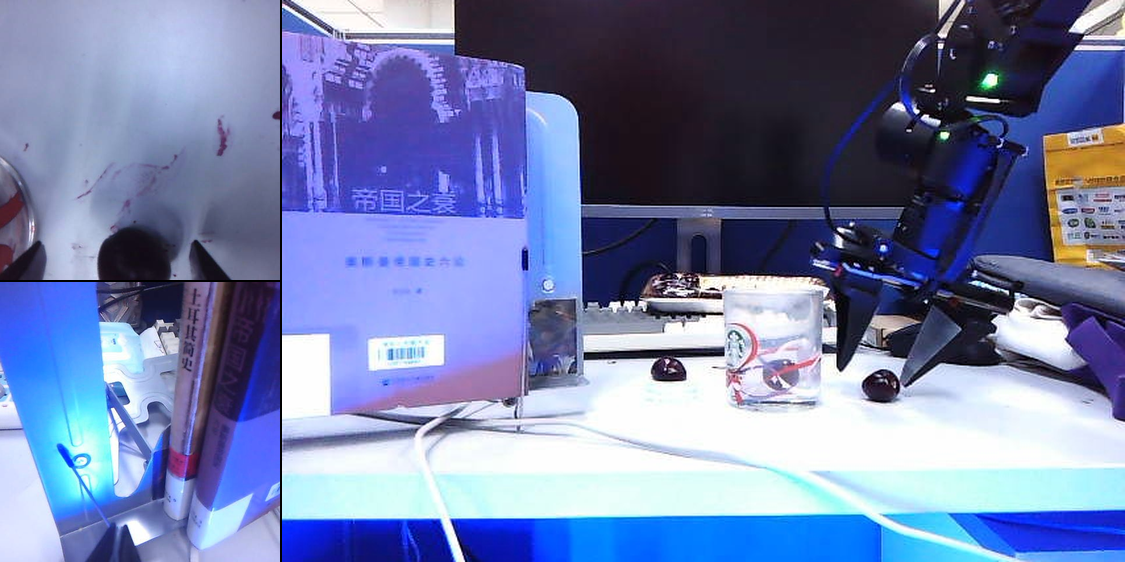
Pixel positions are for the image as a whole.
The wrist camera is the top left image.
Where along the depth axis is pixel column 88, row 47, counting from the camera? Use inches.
4.7
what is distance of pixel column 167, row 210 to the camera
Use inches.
4.6
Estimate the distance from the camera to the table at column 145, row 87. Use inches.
4.5
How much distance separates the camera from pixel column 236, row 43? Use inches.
4.1
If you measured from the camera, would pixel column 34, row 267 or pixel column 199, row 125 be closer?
pixel column 34, row 267
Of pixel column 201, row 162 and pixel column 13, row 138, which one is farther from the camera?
pixel column 13, row 138
